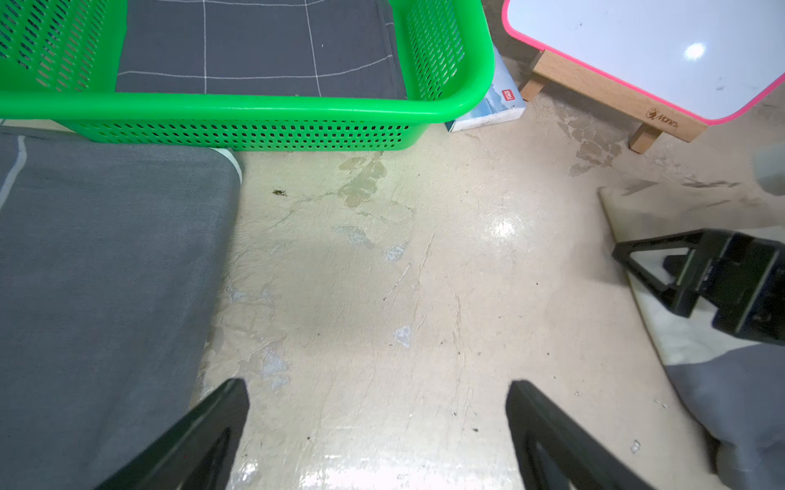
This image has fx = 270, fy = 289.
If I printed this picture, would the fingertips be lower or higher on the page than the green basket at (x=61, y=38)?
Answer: Lower
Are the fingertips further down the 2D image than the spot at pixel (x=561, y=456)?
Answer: Nope
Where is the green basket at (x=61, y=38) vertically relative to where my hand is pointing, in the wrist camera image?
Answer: Up by 4.9 inches
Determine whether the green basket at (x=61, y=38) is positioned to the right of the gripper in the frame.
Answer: Nope
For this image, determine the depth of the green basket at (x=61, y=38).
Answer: 9.0 inches
